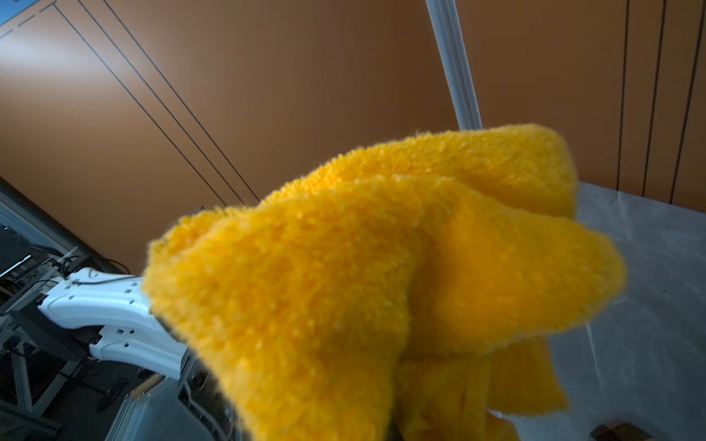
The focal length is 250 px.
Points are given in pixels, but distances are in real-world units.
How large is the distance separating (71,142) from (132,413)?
2.310ft

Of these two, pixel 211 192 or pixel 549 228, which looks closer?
pixel 549 228

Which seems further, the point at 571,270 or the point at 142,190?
the point at 142,190

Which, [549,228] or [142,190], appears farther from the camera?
[142,190]

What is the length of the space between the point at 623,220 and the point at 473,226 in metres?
0.587

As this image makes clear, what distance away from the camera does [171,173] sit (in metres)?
0.578

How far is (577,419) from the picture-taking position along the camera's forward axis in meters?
0.296

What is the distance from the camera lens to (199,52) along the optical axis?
51.0 centimetres

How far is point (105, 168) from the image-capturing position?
54.0 centimetres

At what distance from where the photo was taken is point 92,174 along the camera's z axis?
53.8 cm

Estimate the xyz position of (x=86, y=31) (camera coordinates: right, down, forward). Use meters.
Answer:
(-0.478, -0.317, 0.454)

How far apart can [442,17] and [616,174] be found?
49.3cm

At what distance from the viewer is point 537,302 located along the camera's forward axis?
0.059m

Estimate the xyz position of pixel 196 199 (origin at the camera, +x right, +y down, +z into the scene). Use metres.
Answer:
(-0.370, -0.036, 0.615)

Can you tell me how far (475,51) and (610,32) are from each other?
269mm

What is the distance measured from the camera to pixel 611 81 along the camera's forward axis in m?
0.412

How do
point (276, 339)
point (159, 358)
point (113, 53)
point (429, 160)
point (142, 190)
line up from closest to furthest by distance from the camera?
point (276, 339), point (429, 160), point (159, 358), point (113, 53), point (142, 190)

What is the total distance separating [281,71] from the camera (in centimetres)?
56.5

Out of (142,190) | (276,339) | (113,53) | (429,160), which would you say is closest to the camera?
(276,339)

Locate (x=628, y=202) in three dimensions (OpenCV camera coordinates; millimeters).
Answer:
(517, -21, 451)

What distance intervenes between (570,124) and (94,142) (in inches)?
39.00

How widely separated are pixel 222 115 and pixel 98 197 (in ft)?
1.077

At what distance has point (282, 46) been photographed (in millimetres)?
548
